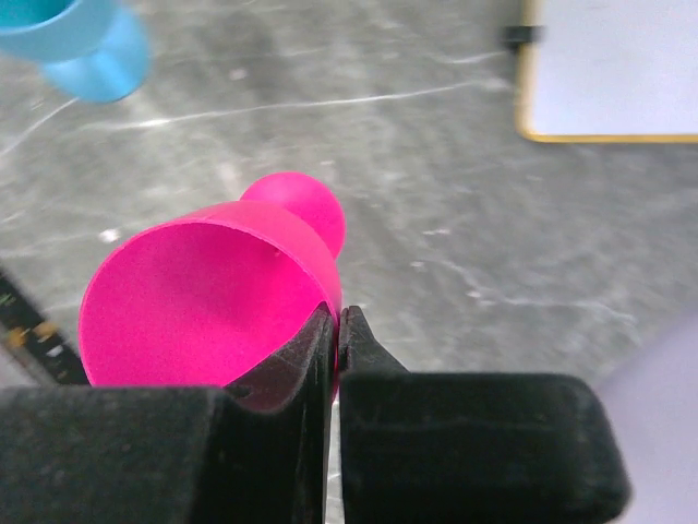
The distance from the camera to pixel (296,152) is 0.361m.
Pixel (519,161) is at a depth of 0.431m.
The camera is separated from pixel (119,109) by 0.315m.
The camera's distance to pixel (654,84) comes out to 0.362m.
Pixel (588,177) has a depth from the camera of 0.462m.
Relative to the camera, pixel (637,265) is deeper than pixel (279,235) by 0.374m.
Straight-line distance, pixel (519,161) to pixel (279,235): 0.363m.
The real-world distance between pixel (637,265) and pixel (654,84) is approximately 0.230m.
